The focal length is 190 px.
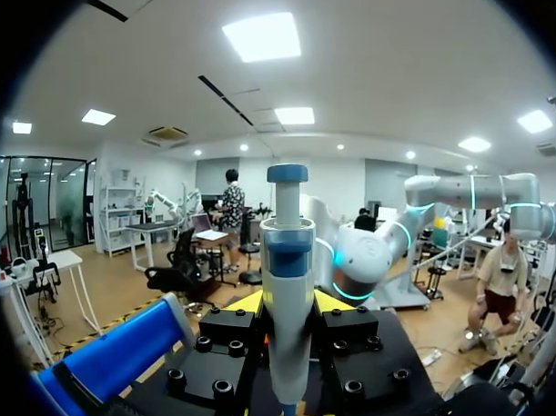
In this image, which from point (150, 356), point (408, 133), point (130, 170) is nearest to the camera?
point (150, 356)

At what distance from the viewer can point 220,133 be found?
3.875 metres

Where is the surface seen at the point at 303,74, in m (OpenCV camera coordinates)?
(0.265, -1.531, 1.794)

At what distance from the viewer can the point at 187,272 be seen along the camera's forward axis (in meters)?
1.505

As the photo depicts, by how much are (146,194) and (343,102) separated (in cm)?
483.7

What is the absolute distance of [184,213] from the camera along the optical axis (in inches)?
110.89

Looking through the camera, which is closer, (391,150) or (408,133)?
(408,133)

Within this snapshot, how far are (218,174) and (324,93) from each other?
4.547 m

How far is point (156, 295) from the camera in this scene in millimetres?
1904

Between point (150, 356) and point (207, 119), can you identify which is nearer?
point (150, 356)

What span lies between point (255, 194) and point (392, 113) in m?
4.267

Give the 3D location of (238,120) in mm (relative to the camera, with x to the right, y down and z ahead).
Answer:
(-720, -1603, 3217)

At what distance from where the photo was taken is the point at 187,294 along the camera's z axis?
2.059m

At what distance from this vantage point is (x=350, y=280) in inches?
11.16

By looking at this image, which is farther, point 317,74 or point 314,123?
point 314,123

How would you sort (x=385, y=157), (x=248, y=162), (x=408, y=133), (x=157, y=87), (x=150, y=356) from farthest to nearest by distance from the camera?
1. (x=248, y=162)
2. (x=385, y=157)
3. (x=408, y=133)
4. (x=157, y=87)
5. (x=150, y=356)

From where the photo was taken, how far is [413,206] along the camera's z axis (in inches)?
19.64

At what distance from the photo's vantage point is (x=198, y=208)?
3.152 m

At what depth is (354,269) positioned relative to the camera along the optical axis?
276mm

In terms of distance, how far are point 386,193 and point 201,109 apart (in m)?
4.998

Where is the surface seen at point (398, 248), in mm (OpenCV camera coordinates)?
(294, 96, 401)

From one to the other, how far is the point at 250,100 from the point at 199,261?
95.56 inches

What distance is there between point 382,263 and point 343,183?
17.050 feet
